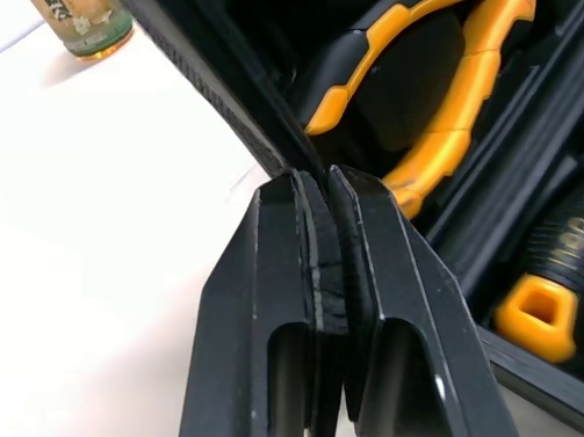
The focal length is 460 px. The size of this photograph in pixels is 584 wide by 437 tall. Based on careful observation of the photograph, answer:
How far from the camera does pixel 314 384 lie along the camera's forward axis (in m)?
0.062

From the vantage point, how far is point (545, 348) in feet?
0.347

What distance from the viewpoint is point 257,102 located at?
7.9 centimetres

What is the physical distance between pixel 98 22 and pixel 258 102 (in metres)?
0.280

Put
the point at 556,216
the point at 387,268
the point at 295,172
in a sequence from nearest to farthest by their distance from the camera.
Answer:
the point at 387,268
the point at 295,172
the point at 556,216

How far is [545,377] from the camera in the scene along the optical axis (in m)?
0.100

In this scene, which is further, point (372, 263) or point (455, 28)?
point (455, 28)

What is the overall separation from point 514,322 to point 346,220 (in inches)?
2.56

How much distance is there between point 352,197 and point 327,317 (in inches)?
0.86

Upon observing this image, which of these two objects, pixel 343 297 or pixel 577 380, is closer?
pixel 343 297

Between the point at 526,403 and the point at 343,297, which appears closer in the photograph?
the point at 343,297

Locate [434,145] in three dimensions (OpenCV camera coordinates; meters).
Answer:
(0.036, -0.018, 0.112)

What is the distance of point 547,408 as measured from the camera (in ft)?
0.332

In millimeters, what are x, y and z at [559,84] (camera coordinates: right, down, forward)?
(82, -42, 135)

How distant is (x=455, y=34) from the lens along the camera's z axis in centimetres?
11.1

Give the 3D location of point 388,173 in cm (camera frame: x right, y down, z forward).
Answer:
(2.4, -1.1, 11.2)

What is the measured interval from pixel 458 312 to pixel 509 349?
0.056m

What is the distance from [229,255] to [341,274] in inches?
0.66

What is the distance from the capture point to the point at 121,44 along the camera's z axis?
0.331m

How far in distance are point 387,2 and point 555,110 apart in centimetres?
7.1

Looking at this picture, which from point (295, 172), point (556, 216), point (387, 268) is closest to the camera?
point (387, 268)

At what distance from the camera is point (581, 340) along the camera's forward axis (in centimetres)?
10.7

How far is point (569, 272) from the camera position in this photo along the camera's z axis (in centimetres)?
10.9
